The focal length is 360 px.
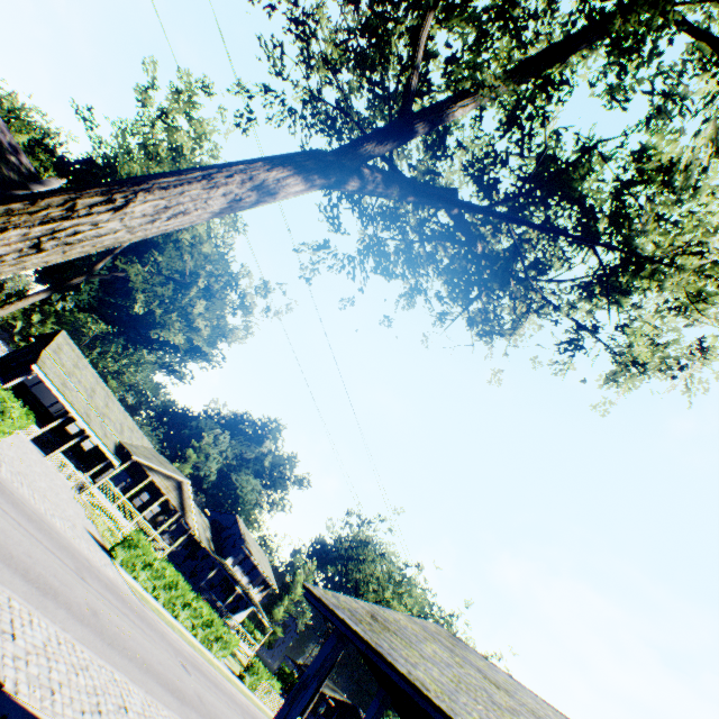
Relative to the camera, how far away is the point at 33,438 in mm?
29094

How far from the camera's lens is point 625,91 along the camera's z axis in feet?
20.6

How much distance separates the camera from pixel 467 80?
460 cm

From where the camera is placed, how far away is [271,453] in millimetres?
76000

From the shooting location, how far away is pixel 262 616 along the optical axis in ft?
154

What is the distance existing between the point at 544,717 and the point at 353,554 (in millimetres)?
45084

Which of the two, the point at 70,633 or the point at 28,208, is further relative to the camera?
the point at 70,633

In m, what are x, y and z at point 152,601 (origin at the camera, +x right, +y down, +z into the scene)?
(-13.17, 15.38, 22.84)

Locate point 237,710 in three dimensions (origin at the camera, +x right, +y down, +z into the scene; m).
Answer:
(-7.45, 21.45, 21.97)

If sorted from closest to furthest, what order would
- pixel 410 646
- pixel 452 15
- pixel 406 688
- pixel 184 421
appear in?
pixel 452 15 → pixel 406 688 → pixel 410 646 → pixel 184 421

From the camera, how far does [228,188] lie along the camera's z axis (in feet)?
11.5

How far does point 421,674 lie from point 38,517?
18643 mm

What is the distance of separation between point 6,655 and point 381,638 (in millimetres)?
8086

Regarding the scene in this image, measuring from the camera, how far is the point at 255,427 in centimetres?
7675

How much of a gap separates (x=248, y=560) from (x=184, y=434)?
99.3 ft

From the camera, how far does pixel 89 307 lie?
5756cm

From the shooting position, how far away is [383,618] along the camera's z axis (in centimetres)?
668

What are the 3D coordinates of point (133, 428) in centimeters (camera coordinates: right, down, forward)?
(-2430, 742, 3859)

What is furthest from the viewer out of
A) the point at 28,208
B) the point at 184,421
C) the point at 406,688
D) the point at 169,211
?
the point at 184,421

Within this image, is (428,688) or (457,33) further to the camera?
(428,688)

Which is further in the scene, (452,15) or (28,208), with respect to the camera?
(452,15)

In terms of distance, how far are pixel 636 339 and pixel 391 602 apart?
4696cm

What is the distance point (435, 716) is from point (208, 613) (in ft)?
99.4
